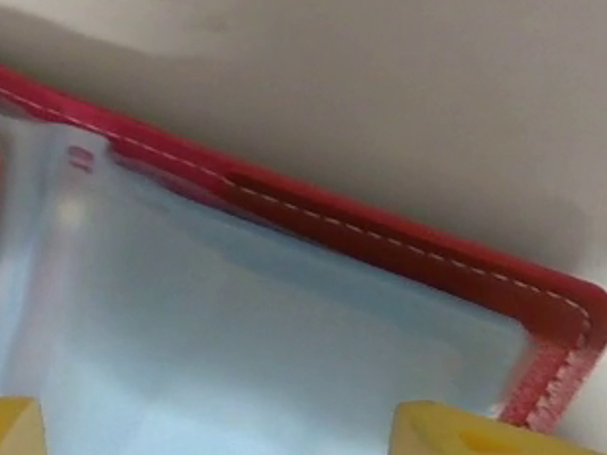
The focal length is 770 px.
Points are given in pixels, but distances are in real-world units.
the spot at (89, 452)–the spot at (183, 187) distance:
4 cm
the spot at (315, 193) camera range:
11 cm
distance from the spot at (287, 204) to the spot at (462, 230):
3 cm
the spot at (183, 187) range from camera:
11 cm
